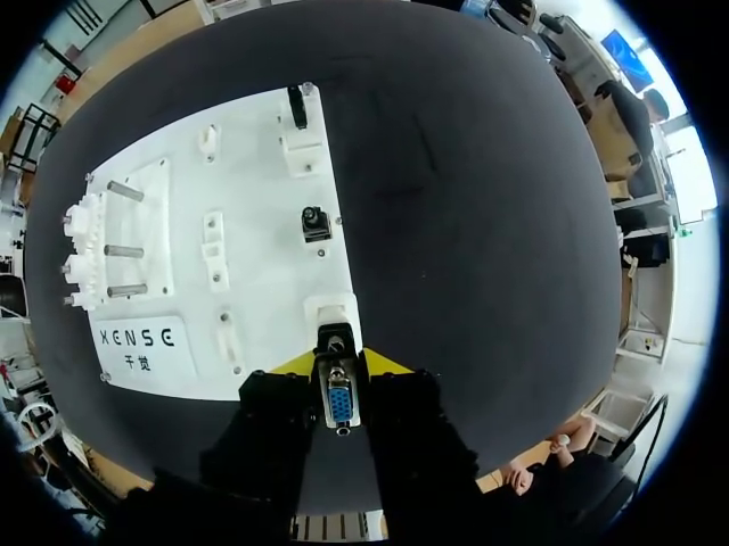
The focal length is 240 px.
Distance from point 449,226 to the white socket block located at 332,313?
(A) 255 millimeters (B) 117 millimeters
(B)

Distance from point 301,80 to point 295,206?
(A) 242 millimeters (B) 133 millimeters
(B)

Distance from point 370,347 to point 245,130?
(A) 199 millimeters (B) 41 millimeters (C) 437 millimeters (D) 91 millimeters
(A)

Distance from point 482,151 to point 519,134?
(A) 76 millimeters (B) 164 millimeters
(A)

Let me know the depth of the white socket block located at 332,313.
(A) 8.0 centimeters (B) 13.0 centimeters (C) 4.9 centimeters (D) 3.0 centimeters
(B)

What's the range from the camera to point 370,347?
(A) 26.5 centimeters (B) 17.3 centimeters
(B)

